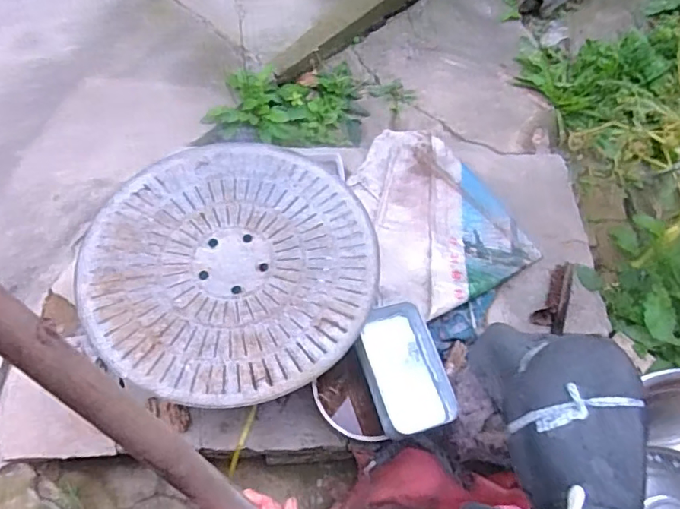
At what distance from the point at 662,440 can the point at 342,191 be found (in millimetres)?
701

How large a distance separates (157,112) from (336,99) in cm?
44.7

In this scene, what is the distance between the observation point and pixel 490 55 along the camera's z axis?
145.0 centimetres

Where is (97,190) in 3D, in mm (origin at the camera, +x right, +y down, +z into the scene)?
(-559, -148, 1216)

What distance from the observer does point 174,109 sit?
129.3cm

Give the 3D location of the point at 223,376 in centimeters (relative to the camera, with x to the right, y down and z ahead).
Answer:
(-18.6, 19.4, 83.7)

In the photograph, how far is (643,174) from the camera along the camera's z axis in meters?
1.22

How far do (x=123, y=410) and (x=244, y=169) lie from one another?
0.78m

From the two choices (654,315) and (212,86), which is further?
(212,86)

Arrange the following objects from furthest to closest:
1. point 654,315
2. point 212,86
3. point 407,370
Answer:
point 212,86 > point 654,315 > point 407,370

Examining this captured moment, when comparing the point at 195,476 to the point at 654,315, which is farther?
the point at 654,315

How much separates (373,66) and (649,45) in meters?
0.77

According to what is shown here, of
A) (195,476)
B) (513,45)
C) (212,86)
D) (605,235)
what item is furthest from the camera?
(513,45)

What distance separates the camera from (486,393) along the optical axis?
0.78 meters

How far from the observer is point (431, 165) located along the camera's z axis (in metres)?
1.21

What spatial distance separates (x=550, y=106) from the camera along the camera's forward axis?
4.579 feet

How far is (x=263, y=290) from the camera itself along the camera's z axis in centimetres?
92.4

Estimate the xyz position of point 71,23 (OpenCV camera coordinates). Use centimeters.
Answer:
(-74.4, -63.8, 145.7)

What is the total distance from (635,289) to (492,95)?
621mm

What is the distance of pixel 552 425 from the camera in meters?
0.56

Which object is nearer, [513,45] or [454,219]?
[454,219]

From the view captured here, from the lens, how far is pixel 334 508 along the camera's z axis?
0.97 m

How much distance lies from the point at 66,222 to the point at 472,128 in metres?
1.01
